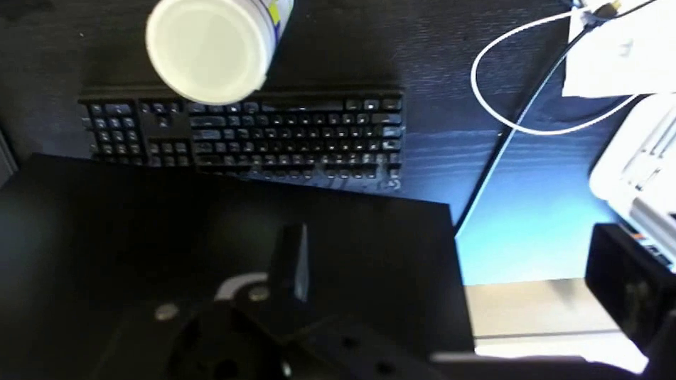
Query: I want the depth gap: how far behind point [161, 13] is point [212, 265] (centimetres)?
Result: 10.3 centimeters
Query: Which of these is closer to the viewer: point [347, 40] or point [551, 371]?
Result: point [551, 371]
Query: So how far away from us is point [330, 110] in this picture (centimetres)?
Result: 67.3 centimeters
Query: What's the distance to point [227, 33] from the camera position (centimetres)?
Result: 44.6 centimeters
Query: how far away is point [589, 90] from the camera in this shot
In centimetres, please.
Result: 68.0 centimeters
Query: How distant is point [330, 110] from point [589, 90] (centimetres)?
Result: 34.4 centimeters
